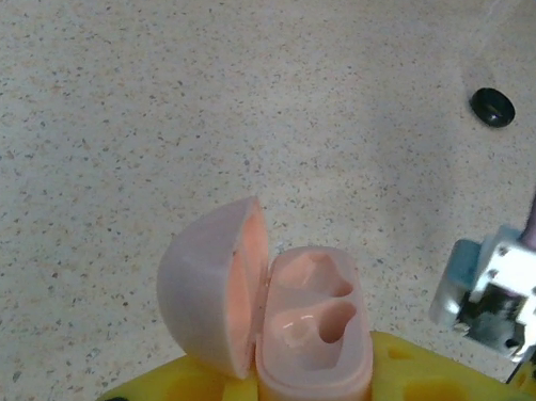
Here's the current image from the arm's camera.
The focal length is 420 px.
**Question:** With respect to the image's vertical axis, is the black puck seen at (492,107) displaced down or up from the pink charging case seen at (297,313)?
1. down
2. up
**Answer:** 2. up

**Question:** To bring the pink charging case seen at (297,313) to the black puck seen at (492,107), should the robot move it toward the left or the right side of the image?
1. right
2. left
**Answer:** 1. right

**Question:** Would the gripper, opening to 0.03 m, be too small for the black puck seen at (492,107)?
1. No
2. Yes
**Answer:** 2. Yes

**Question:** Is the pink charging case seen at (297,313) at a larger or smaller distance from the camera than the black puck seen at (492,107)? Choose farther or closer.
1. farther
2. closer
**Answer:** 2. closer

